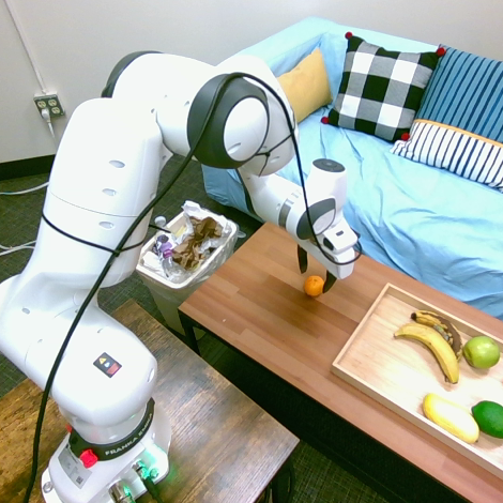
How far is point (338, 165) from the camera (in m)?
0.887
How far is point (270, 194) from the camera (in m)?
0.873
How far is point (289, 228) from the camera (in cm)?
86.3
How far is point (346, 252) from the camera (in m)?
0.956
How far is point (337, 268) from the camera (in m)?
0.981
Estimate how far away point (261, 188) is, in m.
0.854
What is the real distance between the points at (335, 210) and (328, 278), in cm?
23.5
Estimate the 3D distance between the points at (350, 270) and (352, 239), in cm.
7.9
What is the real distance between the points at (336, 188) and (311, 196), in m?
0.062
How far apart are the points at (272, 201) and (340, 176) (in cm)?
14.7
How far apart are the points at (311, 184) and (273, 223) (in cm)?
11.0
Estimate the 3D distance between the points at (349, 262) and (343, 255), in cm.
3.0
